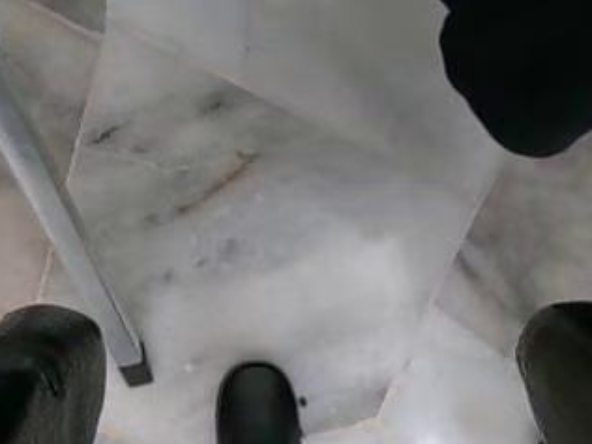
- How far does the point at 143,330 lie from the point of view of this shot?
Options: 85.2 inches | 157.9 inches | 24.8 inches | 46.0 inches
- 24.8 inches
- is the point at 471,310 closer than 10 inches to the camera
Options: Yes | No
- No
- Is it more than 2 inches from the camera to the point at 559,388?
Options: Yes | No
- Yes
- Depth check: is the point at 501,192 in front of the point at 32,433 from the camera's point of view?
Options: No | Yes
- No
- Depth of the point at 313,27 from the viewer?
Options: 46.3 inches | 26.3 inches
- 26.3 inches
